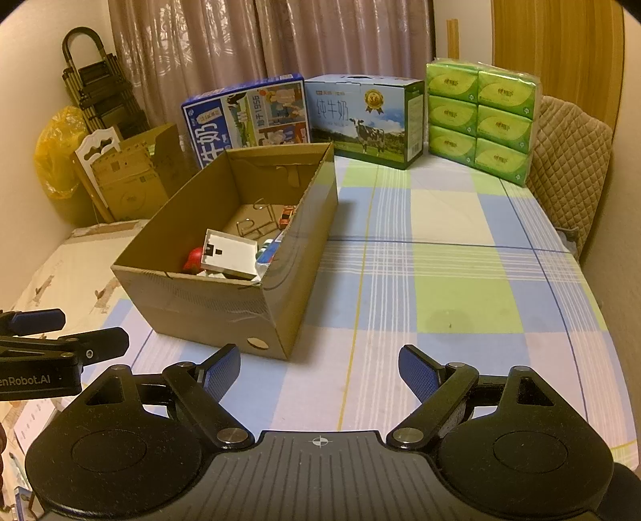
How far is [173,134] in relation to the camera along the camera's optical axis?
3.711 feet

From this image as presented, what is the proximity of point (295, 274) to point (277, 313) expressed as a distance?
58mm

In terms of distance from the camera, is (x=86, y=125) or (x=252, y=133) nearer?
(x=252, y=133)

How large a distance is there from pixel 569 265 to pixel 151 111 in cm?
223.1

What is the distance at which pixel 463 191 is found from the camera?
55.6 cm

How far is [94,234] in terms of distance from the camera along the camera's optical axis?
3.972ft

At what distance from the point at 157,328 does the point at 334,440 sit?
38.7cm

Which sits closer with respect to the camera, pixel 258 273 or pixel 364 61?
pixel 258 273

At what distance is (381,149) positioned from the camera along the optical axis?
63.4cm

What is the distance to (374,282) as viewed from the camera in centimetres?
41.2

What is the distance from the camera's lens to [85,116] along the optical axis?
1.127 metres

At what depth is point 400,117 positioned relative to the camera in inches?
21.63

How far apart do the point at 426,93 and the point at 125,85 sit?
194.2 cm

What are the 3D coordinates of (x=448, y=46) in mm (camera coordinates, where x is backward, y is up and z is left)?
(-823, 889, -496)

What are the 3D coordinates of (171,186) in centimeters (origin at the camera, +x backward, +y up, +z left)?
(-119.9, 40.8, 67.3)

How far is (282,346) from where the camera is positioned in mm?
314

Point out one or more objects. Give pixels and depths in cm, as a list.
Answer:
- light blue milk carton (364, 120): 60.5 cm
- bench (460, 256): 42.5 cm
- green tissue pack (480, 120): 52.9 cm

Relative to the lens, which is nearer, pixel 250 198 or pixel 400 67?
pixel 250 198
